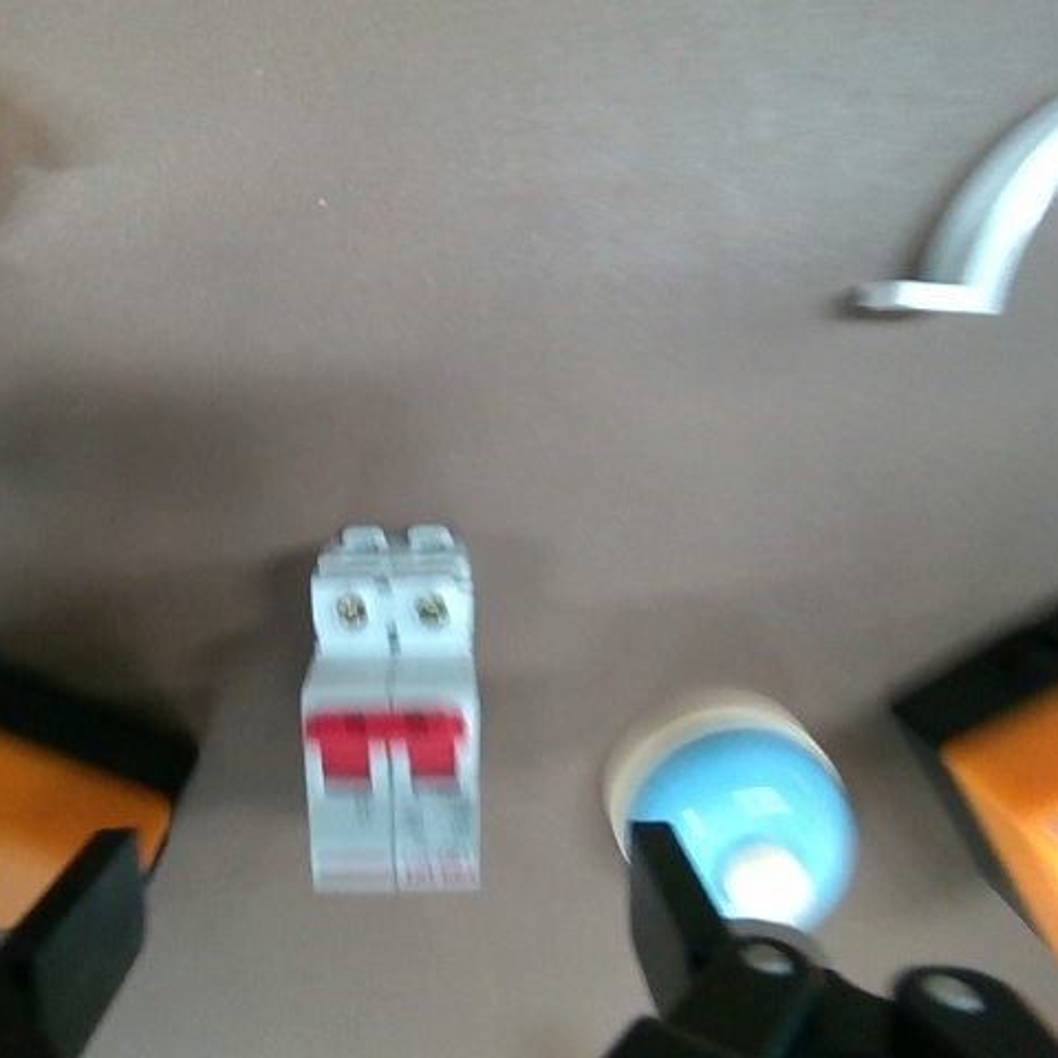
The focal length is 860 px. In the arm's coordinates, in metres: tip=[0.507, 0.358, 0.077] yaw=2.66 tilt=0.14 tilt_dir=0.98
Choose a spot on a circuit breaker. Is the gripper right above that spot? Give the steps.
Circuit breaker: at (393, 713)
Spot straight below the gripper: (389, 805)
Offset right in the image ~ 0.001 m
Offset up in the image ~ 0.021 m
Image right, in the arm's axes = (cos(yaw), sin(yaw)) = (cos(2.66), sin(2.66)) = (-0.886, 0.463)
Image up, in the arm's axes = (-sin(yaw), cos(yaw)) = (-0.463, -0.886)
Move = offset right * image right + offset up * image up = 0.001 * (-0.886, 0.463) + 0.021 * (-0.463, -0.886) = (-0.011, -0.018) m
Target = tip + move = (0.507, 0.358) + (-0.011, -0.018) = (0.496, 0.340) m
Length of the move = sqrt((-0.011)**2 + (-0.018)**2) = 0.021 m
Lined up (within 0.02 m)? 0.021 >= 0.02, so no
